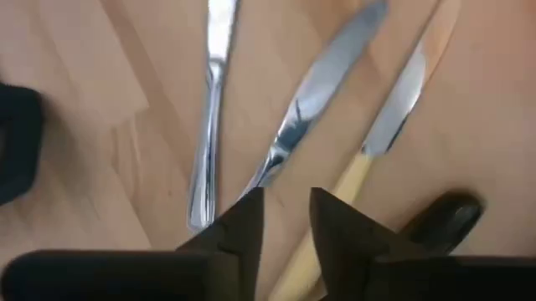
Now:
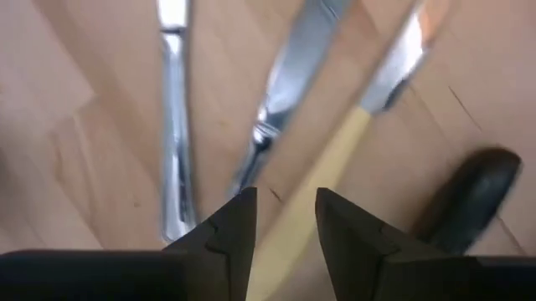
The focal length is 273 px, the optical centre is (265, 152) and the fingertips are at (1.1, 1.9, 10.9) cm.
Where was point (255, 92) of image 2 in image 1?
[274, 116]
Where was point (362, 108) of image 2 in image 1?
[364, 154]
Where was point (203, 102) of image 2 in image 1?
[231, 118]
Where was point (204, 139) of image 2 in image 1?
[229, 148]
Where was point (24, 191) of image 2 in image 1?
[88, 172]
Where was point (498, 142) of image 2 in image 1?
[469, 186]
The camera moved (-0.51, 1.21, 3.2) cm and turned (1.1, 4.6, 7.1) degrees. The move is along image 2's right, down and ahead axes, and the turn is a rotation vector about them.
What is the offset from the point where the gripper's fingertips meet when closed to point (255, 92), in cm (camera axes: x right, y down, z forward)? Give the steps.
Same point in image 1: (274, 116)
Lens distortion: small
Without the rotation = (274, 116) rotated by (-1.1, -4.6, -7.1) degrees = (248, 122)
Parallax in y = 122 - 92 = 30 px
Pixels from centre = 122 - 152 = -30 px
Depth = (focal length · move down - pixels from centre · move ahead) / parallax = (273 · 1.21 - (-30) · 3.2) / 30 = (330.33 - (-96)) / 30 = 426.33 / 30 = 14.2 cm
Right of the camera = (x - centre x) · depth / focal length = (255 - 265) · 14.2 / 273 = -0.5 cm
Down from the camera = (y - centre y) · depth / focal length = (92 - 152) · 14.2 / 273 = -3.1 cm
Offset = (right, down, depth) - fingertips = (-0.5, -3.1, 14.2) - (1.1, 1.9, 10.9) = (-1.6, -5.0, 3.3) cm
Between the fingers? no
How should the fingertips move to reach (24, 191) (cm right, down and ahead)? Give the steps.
Same point in image 1: (88, 172)
Lens distortion: small
Without the rotation = (88, 172) rotated by (-1.1, -4.6, -7.1) degrees = (59, 203)
Parallax in x = 59 - 24 = 35 px
Pixels from centre = 59 - 265 = -206 px
Depth = (focal length · move right - pixels from centre · move ahead) / parallax = (273 · (-0.51) - (-206) · 3.2) / 35 = (-139.23 - (-659.2)) / 35 = 519.97 / 35 = 14.9 cm
Right of the camera = (x - centre x) · depth / focal length = (24 - 265) · 14.9 / 273 = -13.2 cm
Down from the camera = (y - centre y) · depth / focal length = (191 - 152) · 14.9 / 273 = 2.1 cm
Offset = (right, down, depth) - fingertips = (-13.2, 2.1, 14.9) - (1.1, 1.9, 10.9) = (-14.3, 0.2, 4.0) cm
Between the fingers? no
